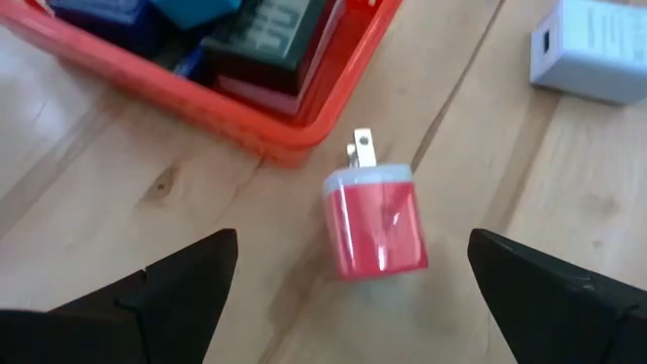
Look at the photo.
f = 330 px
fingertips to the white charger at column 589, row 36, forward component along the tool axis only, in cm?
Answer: 5.3
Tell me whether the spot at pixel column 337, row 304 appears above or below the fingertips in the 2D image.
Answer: below
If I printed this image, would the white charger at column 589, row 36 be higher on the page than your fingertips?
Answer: yes
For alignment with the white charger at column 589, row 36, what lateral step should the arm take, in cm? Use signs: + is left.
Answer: -10.0
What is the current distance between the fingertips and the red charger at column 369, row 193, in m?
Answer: 0.019
